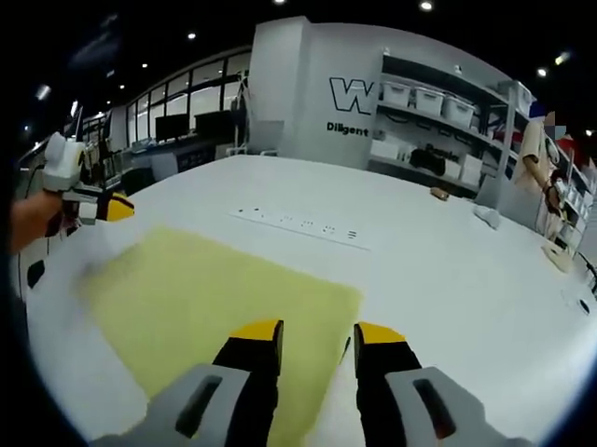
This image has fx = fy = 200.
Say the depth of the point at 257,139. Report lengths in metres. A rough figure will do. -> 2.1
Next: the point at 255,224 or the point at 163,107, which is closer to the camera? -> point at 255,224
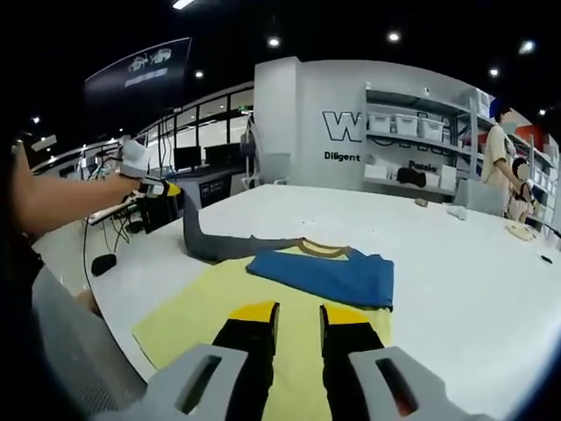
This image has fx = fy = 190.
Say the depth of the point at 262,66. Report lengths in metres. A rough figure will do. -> 2.1
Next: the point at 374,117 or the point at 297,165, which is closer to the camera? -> point at 374,117
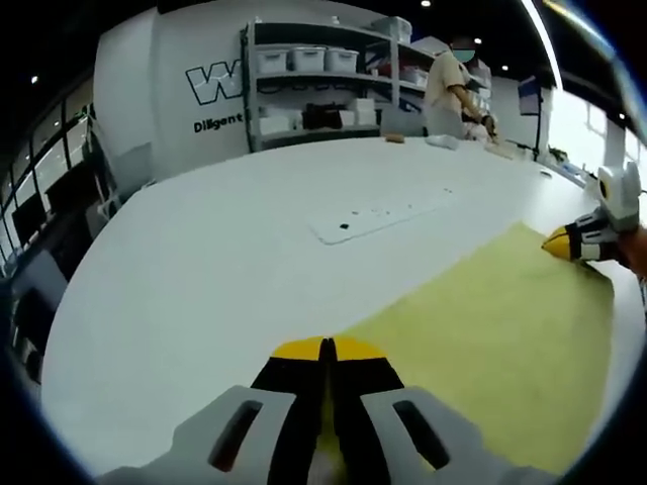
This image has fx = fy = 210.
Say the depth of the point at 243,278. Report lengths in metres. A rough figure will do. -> 0.2
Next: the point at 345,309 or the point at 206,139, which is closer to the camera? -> point at 345,309
